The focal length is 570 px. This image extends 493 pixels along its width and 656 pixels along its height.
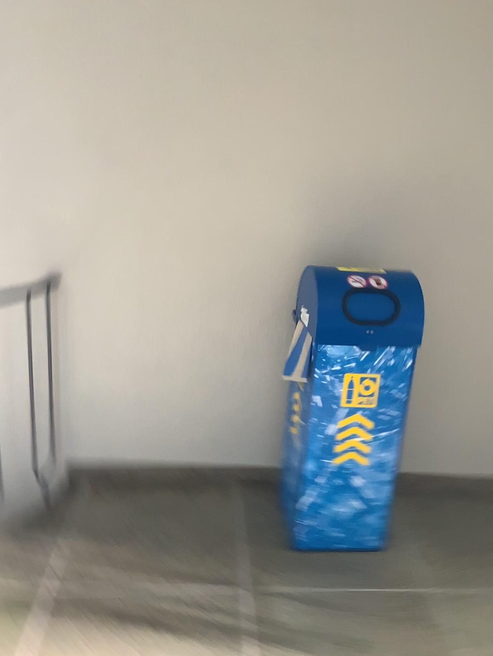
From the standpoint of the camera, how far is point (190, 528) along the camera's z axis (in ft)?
7.56

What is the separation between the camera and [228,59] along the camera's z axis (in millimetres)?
2143

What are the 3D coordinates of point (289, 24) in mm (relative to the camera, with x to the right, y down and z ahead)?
(159, -1133, 2123)

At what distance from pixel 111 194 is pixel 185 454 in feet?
3.91

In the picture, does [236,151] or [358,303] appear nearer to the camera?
[358,303]

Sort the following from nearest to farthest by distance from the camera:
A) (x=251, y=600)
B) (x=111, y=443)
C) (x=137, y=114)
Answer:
(x=251, y=600), (x=137, y=114), (x=111, y=443)

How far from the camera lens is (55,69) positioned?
211 cm

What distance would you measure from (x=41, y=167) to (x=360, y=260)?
133 cm

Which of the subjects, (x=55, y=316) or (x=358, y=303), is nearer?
(x=358, y=303)

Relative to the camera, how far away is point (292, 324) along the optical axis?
2.44 meters

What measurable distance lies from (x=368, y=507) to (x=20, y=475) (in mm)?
1536

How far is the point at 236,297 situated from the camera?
241 cm

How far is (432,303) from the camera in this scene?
2470 millimetres

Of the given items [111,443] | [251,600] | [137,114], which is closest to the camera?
[251,600]

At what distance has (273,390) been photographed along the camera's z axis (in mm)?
2546

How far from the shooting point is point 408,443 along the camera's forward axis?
8.70 feet

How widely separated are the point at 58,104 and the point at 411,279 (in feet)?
4.81

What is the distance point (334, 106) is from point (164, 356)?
123cm

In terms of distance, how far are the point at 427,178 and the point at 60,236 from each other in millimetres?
1504

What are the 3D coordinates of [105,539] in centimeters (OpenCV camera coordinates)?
(-55, 82, 221)

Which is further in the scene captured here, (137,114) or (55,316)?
(55,316)

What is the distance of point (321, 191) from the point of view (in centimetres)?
231

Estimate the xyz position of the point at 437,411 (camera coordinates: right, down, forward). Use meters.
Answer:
(0.88, 0.39, 2.61)
